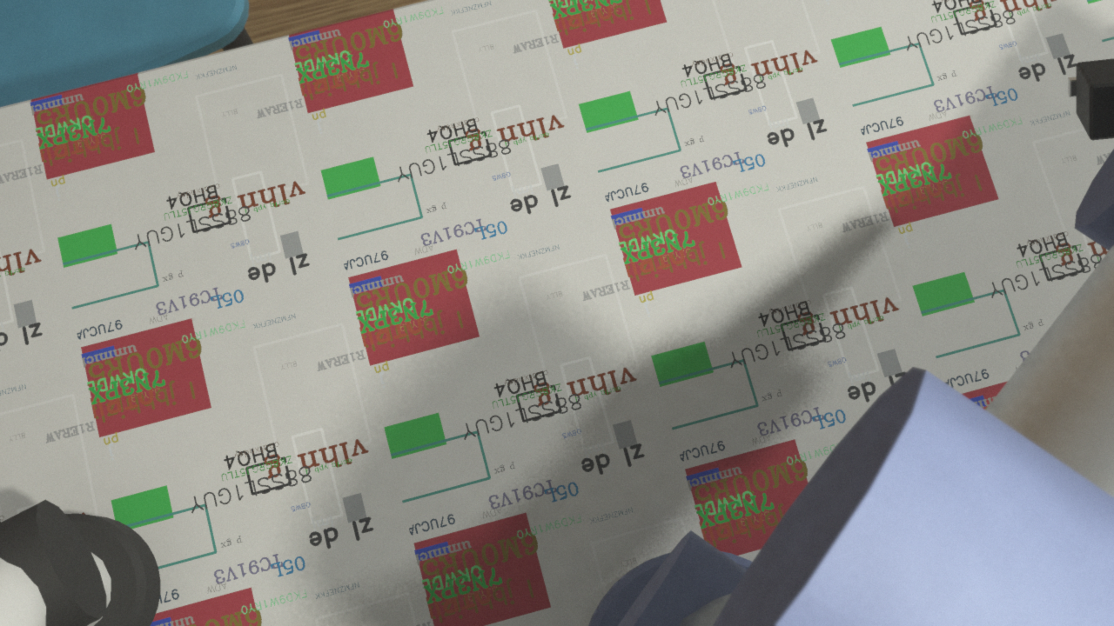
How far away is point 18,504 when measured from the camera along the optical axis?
757mm

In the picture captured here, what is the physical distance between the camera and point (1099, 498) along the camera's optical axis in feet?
0.90

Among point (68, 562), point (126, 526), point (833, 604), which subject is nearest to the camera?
point (833, 604)

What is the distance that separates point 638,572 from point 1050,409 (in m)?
0.42

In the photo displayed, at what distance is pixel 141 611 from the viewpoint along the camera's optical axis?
71.5cm

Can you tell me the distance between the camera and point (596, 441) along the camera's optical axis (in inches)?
30.13

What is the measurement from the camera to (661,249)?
31.01 inches

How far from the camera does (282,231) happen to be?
0.79 meters

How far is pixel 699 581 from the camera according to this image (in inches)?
23.03

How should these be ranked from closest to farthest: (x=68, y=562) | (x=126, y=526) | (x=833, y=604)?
(x=833, y=604), (x=68, y=562), (x=126, y=526)

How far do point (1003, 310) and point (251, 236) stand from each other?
0.45 metres

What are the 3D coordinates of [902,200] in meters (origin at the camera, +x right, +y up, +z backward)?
(0.206, 0.067, -0.794)

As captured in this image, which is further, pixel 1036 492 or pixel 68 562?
pixel 68 562

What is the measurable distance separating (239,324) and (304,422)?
7.0 cm

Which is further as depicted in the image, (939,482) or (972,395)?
(972,395)

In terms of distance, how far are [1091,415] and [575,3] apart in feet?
1.84

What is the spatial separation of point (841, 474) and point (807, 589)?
2.19 inches

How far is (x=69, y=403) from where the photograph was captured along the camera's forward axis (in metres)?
0.77

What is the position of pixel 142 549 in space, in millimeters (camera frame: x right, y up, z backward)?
(-228, -130, -734)

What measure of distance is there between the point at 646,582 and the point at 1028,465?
1.514 feet

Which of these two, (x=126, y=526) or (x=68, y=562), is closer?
(x=68, y=562)

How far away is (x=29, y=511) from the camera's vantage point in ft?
2.06

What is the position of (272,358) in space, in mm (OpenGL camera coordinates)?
(-165, -27, -774)
